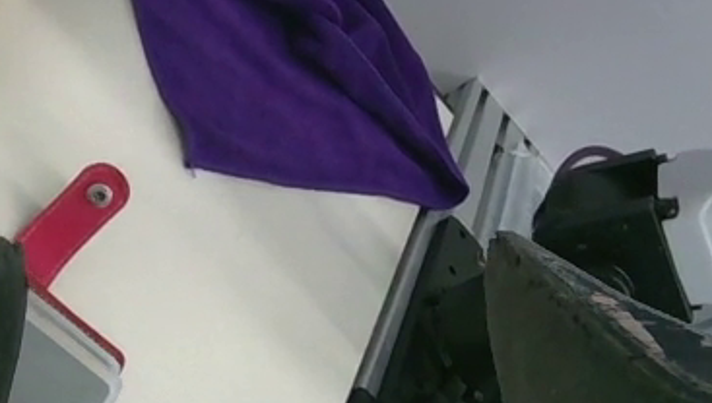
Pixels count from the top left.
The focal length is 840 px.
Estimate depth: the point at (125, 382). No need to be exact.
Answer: 32 centimeters
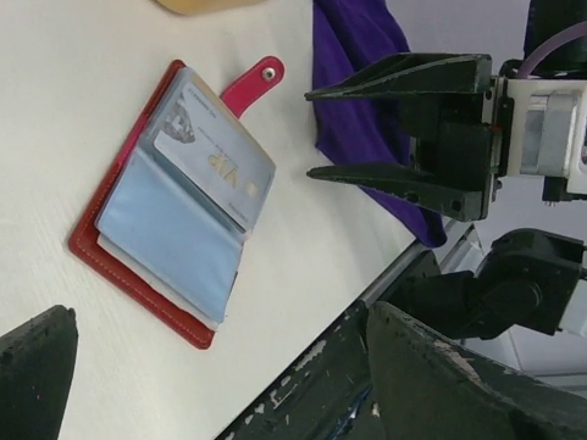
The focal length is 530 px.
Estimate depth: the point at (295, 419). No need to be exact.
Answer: 35 centimeters
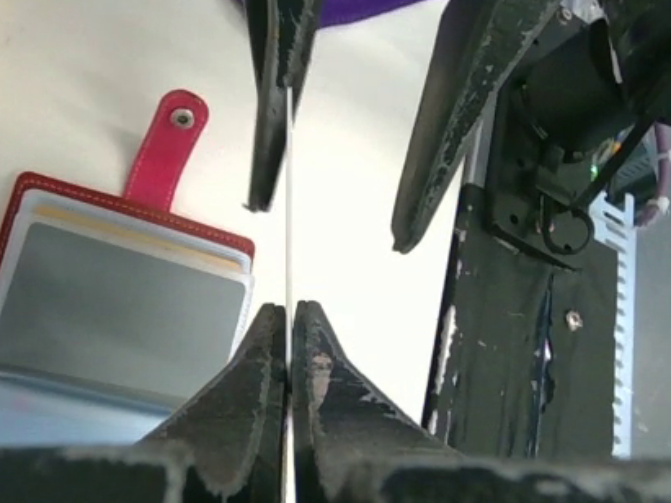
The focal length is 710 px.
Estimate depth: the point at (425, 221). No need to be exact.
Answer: 16 centimeters
